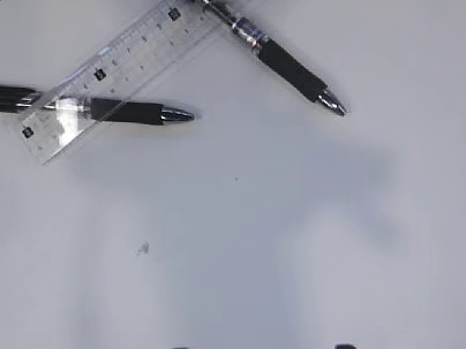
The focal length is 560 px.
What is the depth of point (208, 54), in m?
0.300
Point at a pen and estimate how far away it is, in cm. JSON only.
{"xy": [250, 36], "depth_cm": 28.8}
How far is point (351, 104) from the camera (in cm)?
29.3
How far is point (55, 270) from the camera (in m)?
0.319
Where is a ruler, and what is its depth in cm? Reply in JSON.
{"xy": [148, 51], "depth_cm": 29.4}
